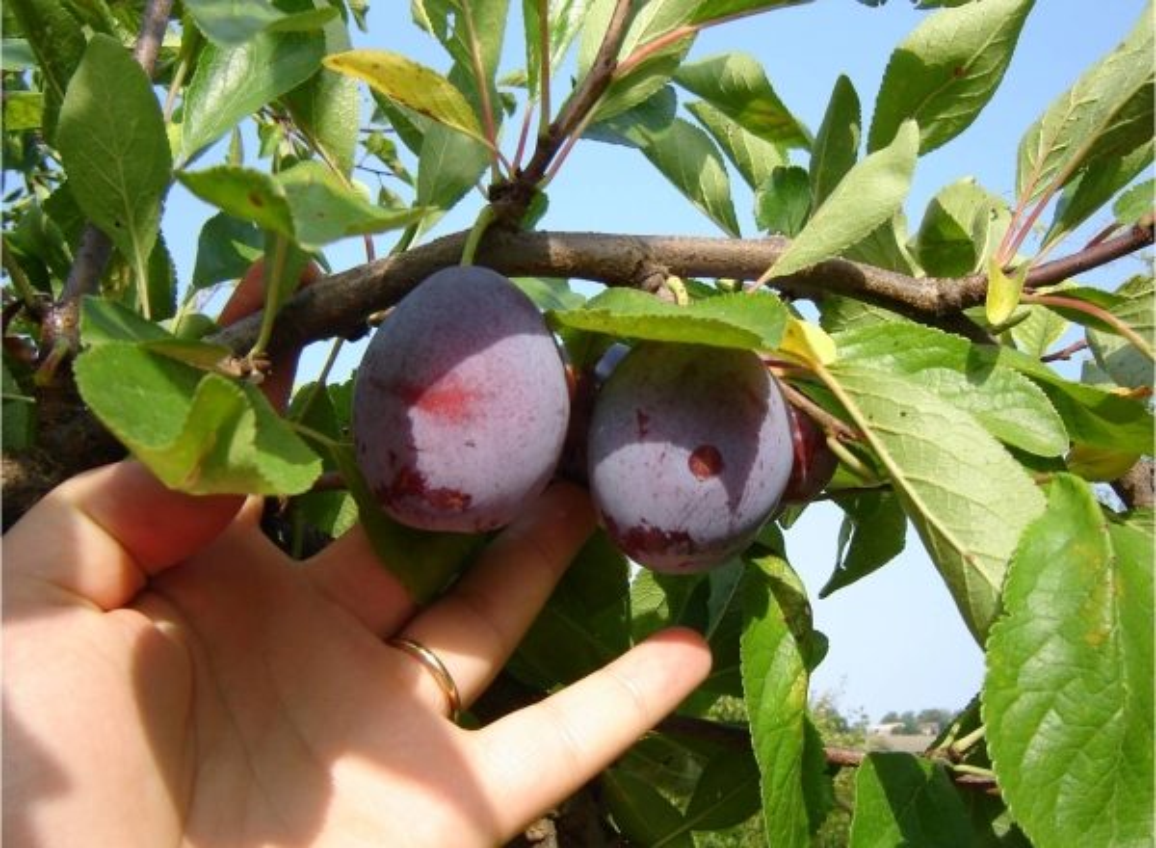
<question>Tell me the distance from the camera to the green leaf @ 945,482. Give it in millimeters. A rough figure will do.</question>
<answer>343</answer>
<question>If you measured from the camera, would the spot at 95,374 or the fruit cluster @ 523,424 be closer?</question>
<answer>spot at 95,374</answer>
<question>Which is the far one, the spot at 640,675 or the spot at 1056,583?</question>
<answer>spot at 640,675</answer>
